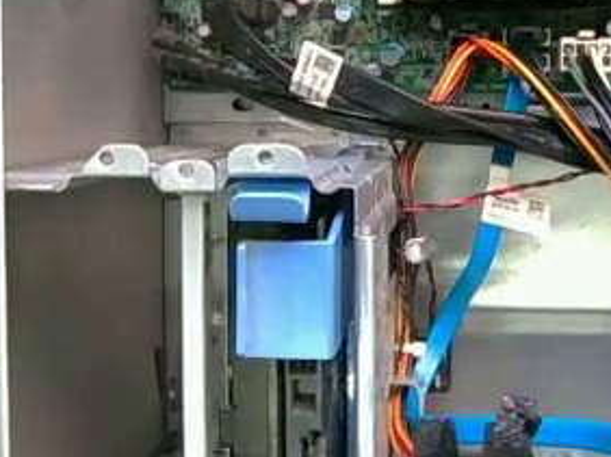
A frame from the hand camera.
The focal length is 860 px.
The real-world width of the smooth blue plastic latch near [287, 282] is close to 2.4 cm.
